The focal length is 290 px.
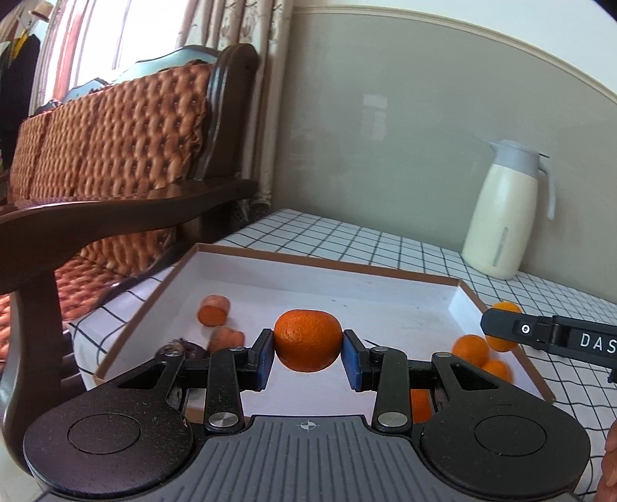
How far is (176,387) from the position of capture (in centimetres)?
7.4

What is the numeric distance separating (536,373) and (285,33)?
31.53 inches

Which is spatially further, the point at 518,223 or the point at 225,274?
the point at 518,223

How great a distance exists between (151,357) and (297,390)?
12.0cm

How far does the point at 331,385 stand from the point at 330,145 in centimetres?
58.2

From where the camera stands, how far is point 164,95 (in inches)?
21.14

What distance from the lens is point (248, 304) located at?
0.30 metres

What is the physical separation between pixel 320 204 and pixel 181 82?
465 mm

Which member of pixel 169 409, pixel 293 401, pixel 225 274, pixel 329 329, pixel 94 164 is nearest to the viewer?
pixel 169 409

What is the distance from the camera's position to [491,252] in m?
0.48

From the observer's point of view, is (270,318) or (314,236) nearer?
(270,318)

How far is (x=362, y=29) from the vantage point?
1.694 feet

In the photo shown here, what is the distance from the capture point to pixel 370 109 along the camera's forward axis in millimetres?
590

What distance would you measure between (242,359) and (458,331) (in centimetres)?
29.6

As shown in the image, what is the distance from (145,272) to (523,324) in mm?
557

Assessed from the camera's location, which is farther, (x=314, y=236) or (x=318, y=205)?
(x=318, y=205)

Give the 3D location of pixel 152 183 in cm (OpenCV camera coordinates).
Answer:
(-34.6, -18.5, 55.3)

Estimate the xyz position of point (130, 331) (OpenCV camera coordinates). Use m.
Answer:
(-0.130, 0.047, 0.177)

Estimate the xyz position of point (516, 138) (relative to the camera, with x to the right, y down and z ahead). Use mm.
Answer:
(481, -298, 491)

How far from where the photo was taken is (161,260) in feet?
1.73

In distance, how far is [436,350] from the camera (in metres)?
0.27

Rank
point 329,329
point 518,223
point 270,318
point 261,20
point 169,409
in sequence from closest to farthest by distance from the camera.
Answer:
1. point 169,409
2. point 329,329
3. point 270,318
4. point 518,223
5. point 261,20

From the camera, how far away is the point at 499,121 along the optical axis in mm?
493
